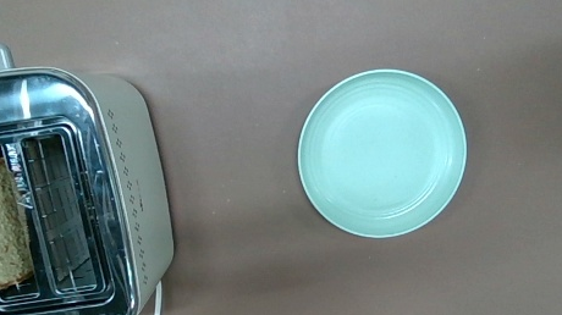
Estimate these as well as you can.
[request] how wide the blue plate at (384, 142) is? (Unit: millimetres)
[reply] ~198mm
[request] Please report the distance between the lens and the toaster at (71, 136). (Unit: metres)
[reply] ~0.39m
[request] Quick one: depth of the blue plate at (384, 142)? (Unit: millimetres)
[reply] ~570mm
